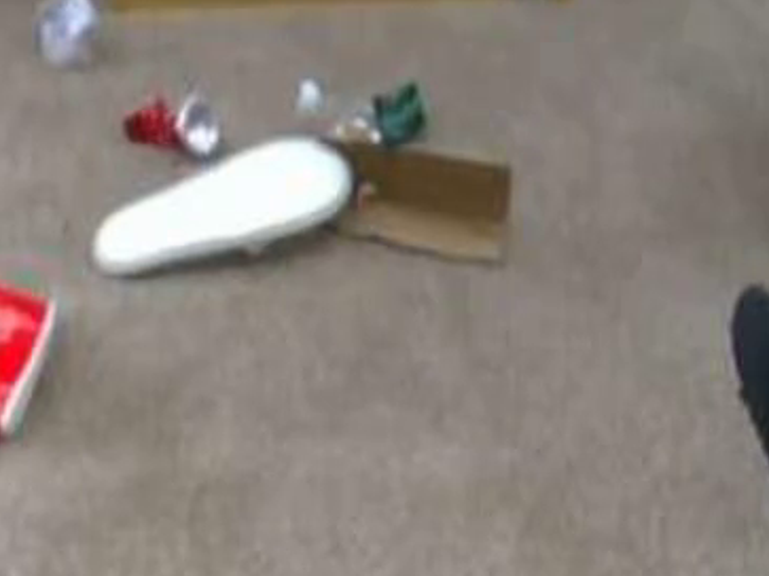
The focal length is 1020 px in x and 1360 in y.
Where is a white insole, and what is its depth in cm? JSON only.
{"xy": [274, 189], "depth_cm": 98.8}
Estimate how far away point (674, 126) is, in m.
1.170
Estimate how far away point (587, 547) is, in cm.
71.4
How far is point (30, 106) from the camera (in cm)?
126.8
